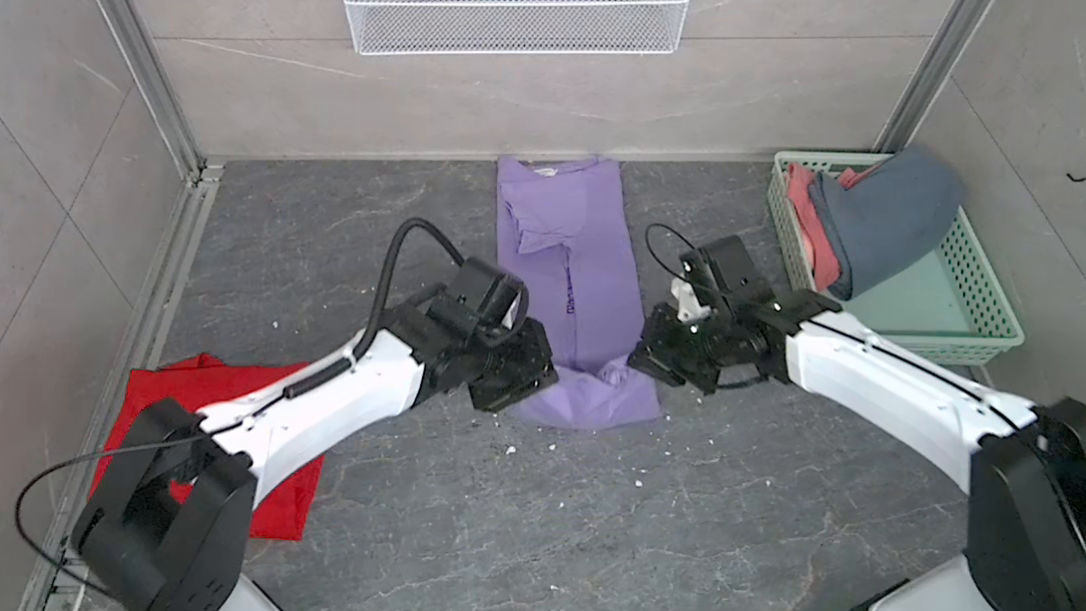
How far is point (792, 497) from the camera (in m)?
0.88
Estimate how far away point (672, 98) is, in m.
1.18
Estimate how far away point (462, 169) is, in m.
1.22
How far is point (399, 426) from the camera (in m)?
0.93
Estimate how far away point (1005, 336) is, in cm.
94.2
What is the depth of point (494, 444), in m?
0.92
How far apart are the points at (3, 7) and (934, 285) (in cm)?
126.2
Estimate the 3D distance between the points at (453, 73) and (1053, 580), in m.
0.93
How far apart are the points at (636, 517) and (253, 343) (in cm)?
55.7
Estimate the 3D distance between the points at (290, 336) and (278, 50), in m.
0.43
